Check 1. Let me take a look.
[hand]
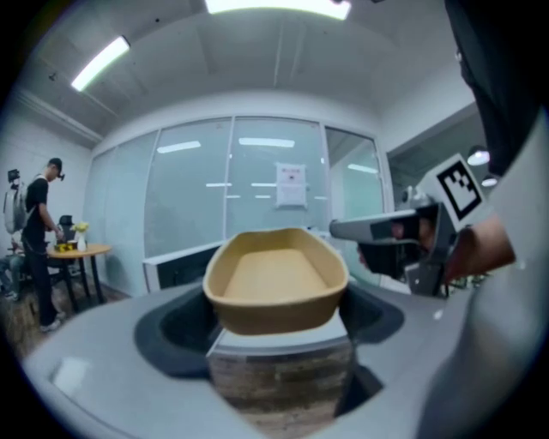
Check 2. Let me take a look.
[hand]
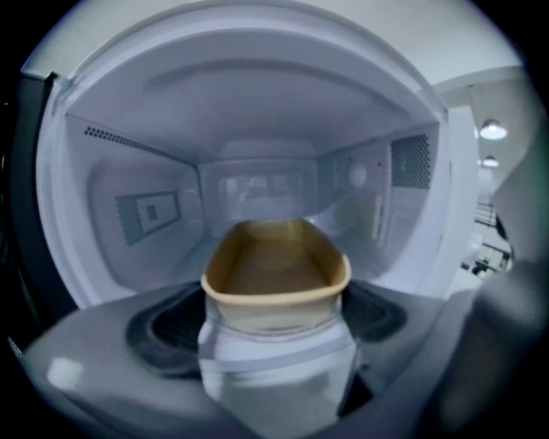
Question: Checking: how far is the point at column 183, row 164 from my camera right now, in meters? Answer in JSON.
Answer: {"result_m": 0.2}

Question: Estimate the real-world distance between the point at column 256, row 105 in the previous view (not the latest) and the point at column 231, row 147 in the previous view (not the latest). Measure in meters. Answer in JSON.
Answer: {"result_m": 0.7}

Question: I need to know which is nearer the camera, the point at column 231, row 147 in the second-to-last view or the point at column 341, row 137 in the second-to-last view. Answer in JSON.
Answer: {"result": "point at column 231, row 147 in the second-to-last view"}

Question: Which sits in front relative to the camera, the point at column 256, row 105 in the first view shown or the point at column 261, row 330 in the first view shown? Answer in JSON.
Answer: {"result": "point at column 261, row 330 in the first view shown"}

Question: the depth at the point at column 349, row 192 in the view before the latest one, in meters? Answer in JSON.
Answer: {"result_m": 1.5}

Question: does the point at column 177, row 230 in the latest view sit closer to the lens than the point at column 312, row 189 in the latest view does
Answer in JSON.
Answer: {"result": true}

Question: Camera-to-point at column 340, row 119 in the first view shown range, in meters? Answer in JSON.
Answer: {"result_m": 1.4}

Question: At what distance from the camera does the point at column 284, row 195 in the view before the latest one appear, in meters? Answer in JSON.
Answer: {"result_m": 1.3}

